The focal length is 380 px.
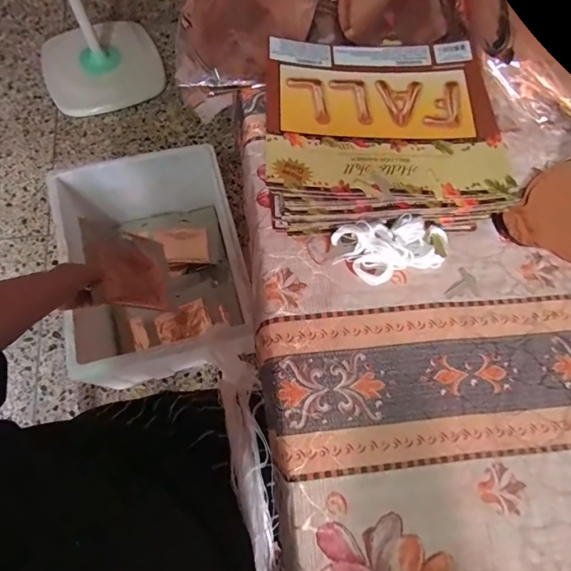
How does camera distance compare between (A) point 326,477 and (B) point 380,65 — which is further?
(B) point 380,65

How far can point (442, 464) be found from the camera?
0.297m

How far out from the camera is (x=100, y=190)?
0.860m

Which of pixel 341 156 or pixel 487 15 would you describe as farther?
pixel 487 15

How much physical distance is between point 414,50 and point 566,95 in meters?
0.156

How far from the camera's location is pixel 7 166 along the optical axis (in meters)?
1.100

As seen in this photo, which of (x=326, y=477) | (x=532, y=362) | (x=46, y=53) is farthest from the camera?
(x=46, y=53)

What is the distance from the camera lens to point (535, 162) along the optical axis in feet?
1.281

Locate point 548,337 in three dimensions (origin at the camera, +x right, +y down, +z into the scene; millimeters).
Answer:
(234, 46, 334)

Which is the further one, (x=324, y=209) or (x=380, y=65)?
(x=380, y=65)

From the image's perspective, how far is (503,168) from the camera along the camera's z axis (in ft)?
1.039

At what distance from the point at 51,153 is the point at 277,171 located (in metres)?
1.127

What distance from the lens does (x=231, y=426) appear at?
0.462 m

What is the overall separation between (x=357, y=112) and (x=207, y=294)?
2.354 feet

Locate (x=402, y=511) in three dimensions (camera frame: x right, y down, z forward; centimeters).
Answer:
(8.8, 17.0, 28.5)

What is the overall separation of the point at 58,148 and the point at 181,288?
0.616 metres

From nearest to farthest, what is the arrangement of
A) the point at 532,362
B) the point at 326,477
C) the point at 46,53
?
the point at 326,477, the point at 532,362, the point at 46,53

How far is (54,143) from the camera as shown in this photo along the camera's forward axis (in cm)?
114.5

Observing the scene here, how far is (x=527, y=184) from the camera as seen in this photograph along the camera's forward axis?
0.380 m

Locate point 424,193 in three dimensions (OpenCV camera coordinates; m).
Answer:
(0.115, -0.075, 0.309)

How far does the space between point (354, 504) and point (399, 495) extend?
3.5cm

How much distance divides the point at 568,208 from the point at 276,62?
12.54 inches

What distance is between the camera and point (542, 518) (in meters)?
0.288
